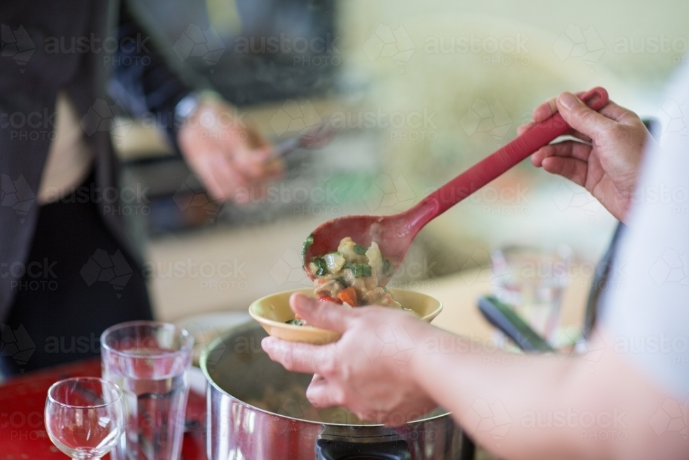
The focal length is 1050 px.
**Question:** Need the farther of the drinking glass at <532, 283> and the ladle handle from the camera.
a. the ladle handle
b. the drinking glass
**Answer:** b. the drinking glass

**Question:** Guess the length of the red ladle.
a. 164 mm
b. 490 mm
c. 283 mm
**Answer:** c. 283 mm

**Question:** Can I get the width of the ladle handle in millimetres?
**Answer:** 18 mm.

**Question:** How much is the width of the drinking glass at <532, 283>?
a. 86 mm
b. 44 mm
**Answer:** a. 86 mm

